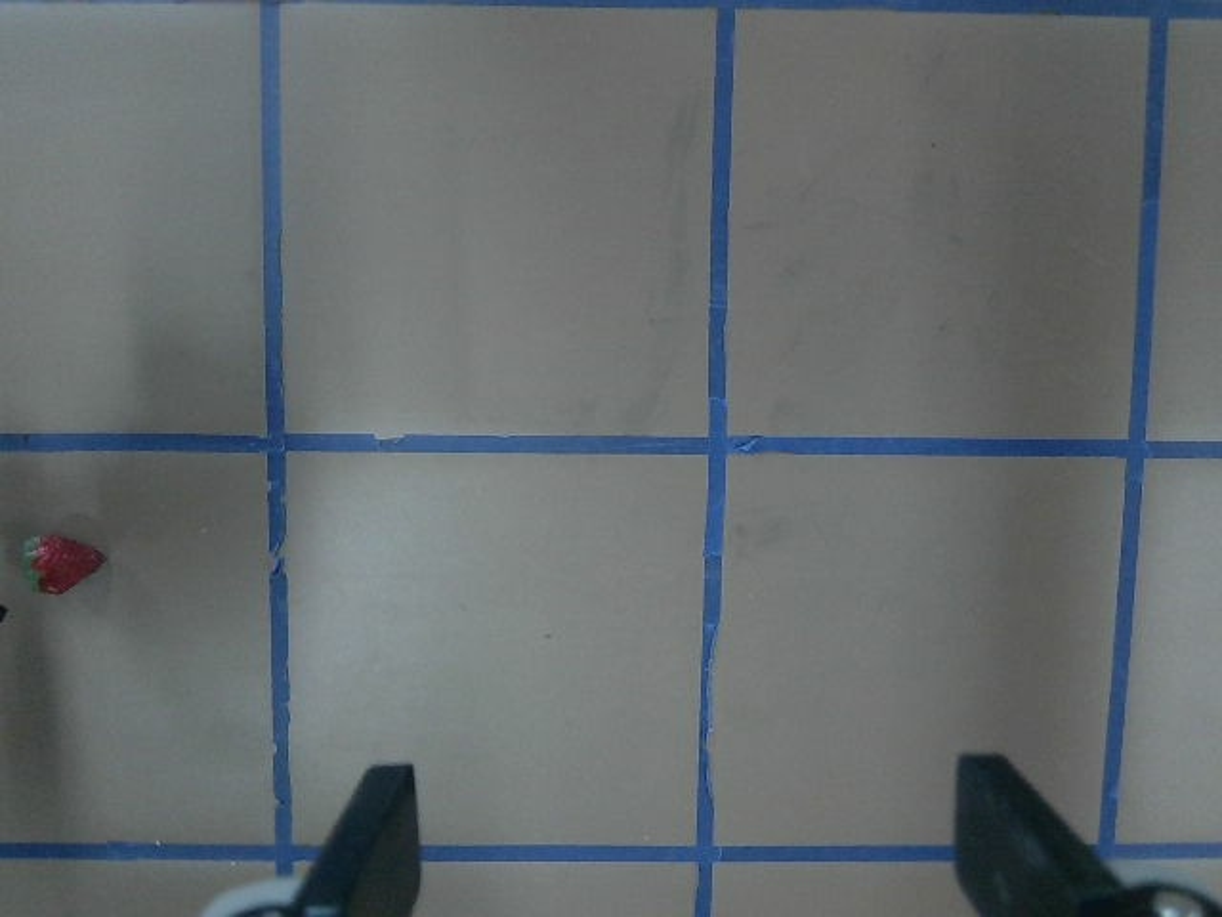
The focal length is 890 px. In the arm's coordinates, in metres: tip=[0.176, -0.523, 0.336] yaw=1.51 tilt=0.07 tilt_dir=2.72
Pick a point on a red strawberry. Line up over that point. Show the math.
Red strawberry: pixel (58, 562)
Where the gripper would land: (626, 545)
Error right in the picture ≈ -0.301 m
Error up in the picture ≈ 0.000 m
Picture right, in the arm's axes = (cos(yaw), sin(yaw)) = (cos(1.51), sin(1.51)) = (0.061, 0.998)
Picture up, in the arm's axes = (-sin(yaw), cos(yaw)) = (-0.998, 0.061)
Move = error right × picture right + error up × picture up = -0.301 × (0.061, 0.998) + 0.000 × (-0.998, 0.061) = (-0.018, -0.300) m
New position = tip + move = (0.176, -0.523) + (-0.018, -0.300) = (0.158, -0.823) m
Distance to move = √((-0.018)² + (-0.300)²) = 0.301 m
Lined up already (within 0.02 m)? 0.301 ≥ 0.02, so no
